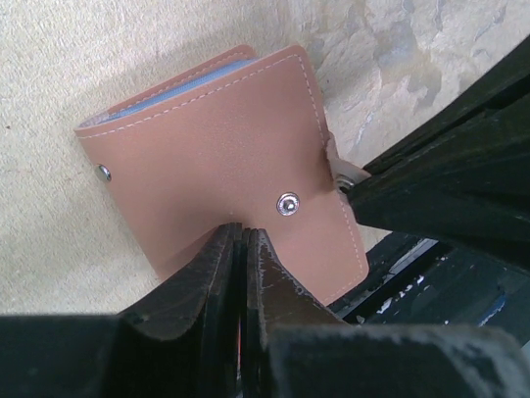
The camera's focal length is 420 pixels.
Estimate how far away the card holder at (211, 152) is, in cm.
14.8
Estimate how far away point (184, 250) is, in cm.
14.7
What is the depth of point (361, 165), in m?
0.201
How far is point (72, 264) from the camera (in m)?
0.155
